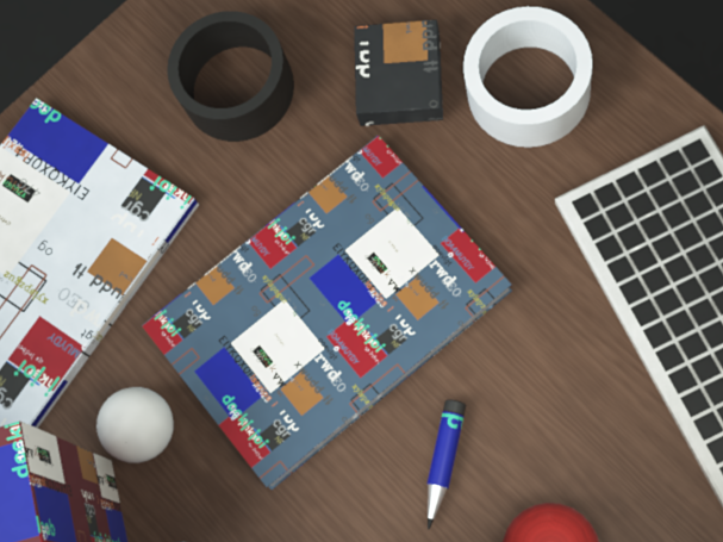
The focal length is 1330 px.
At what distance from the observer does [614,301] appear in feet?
3.27

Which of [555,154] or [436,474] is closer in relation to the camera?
[436,474]

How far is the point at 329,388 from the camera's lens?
3.294 ft

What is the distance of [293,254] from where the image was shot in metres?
1.04

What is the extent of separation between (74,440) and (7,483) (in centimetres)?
19.4

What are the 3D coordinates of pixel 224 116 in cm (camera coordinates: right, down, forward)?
(-10.8, -12.2, 104.7)

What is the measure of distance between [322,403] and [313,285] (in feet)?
0.30

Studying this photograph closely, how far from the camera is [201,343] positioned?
3.373ft

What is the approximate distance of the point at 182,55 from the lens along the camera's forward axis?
1.07 metres

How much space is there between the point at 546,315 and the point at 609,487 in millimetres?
138

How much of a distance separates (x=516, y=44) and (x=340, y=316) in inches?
10.45

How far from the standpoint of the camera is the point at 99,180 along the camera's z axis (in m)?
1.08

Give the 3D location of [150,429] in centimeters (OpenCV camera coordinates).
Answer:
(-15.5, 11.7, 98.4)

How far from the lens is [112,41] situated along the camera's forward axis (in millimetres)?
1134

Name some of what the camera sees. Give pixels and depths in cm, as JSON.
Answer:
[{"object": "ball", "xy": [135, 424], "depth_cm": 98.0}, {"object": "book", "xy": [26, 273], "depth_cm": 106.8}]

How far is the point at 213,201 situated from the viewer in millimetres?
1080
